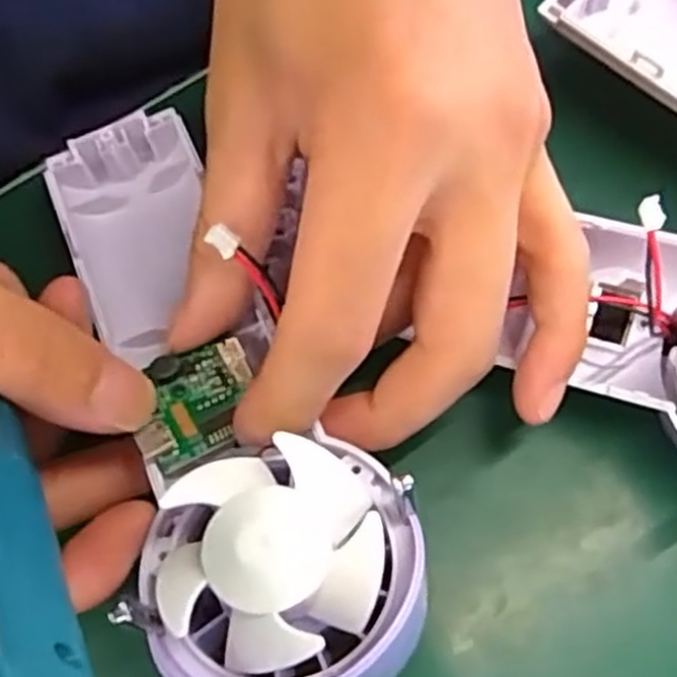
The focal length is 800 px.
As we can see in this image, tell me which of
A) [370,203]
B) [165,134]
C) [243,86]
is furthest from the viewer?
[165,134]

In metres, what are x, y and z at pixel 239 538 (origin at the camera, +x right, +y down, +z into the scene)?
(-0.020, 0.041, 0.159)

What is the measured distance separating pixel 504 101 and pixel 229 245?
67 mm

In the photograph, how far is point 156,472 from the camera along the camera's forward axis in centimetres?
19.1

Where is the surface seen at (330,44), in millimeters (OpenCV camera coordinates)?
(-1, -53, 154)

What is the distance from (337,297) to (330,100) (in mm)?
36

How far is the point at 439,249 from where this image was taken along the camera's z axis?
16.9cm

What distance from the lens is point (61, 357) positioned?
17.8 centimetres

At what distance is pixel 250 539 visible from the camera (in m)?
0.159

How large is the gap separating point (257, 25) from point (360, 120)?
38 millimetres

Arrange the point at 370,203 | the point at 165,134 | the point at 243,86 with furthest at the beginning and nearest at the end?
1. the point at 165,134
2. the point at 243,86
3. the point at 370,203

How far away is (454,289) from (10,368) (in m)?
0.094

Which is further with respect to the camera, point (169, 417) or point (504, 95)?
point (169, 417)

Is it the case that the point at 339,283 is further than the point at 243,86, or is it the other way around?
the point at 243,86

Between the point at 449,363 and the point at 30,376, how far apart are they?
8.9cm

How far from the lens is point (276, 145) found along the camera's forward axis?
186 millimetres

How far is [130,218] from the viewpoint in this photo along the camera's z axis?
24.5 cm

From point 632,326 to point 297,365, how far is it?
0.093 meters

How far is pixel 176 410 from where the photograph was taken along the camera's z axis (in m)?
0.198

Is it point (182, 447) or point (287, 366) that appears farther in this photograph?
point (182, 447)

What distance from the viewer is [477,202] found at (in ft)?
0.532

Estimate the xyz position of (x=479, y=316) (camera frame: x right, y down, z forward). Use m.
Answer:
(0.031, -0.004, 0.171)

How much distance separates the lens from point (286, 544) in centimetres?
15.9
